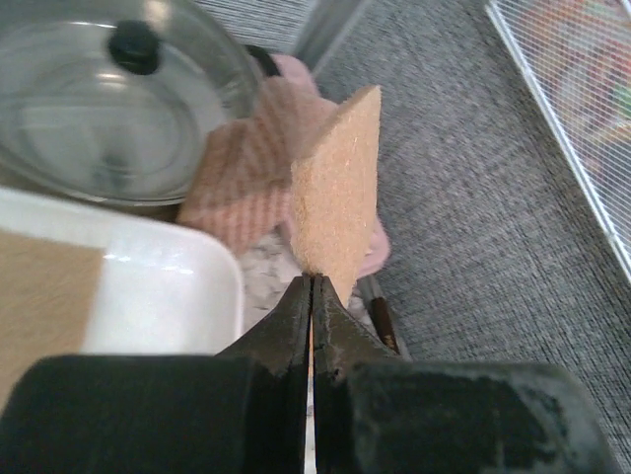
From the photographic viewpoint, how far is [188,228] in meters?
0.35

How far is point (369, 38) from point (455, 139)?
186mm

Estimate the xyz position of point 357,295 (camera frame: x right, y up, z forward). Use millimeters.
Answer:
(50, -70, 485)

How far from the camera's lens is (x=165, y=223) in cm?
32.3

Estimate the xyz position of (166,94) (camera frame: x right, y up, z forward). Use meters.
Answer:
(-0.165, 0.158, 0.419)

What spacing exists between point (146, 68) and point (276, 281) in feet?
0.80

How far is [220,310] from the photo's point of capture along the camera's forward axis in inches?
14.04

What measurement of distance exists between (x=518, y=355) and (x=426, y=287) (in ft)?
0.43

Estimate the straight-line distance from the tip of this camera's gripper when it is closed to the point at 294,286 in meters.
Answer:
0.02

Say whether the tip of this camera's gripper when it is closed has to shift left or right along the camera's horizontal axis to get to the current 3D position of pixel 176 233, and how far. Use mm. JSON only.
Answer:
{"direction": "left", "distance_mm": 115}

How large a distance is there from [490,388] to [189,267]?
1.161 ft

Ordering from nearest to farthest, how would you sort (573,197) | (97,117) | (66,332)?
(66,332)
(573,197)
(97,117)

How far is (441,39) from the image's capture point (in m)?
0.43

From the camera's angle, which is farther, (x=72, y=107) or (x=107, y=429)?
(x=72, y=107)

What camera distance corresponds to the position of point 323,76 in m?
0.58

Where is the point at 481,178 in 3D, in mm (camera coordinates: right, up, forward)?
(182, 68, 427)

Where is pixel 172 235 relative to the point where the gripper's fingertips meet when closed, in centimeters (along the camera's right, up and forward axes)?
(-11.9, 2.1, 18.2)

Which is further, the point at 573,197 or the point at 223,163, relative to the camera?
the point at 573,197

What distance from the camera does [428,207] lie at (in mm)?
487

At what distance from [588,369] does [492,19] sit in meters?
0.36

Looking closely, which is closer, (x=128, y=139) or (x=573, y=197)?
(x=573, y=197)

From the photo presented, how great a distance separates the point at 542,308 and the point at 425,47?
12.57 inches

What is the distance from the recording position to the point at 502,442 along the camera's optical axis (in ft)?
0.10

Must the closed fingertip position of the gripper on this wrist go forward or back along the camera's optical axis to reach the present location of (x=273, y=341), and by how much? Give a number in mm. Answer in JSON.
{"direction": "back", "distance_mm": 65}

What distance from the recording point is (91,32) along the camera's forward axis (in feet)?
1.29

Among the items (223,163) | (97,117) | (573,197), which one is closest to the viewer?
(223,163)

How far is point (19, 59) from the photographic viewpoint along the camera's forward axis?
1.140 ft
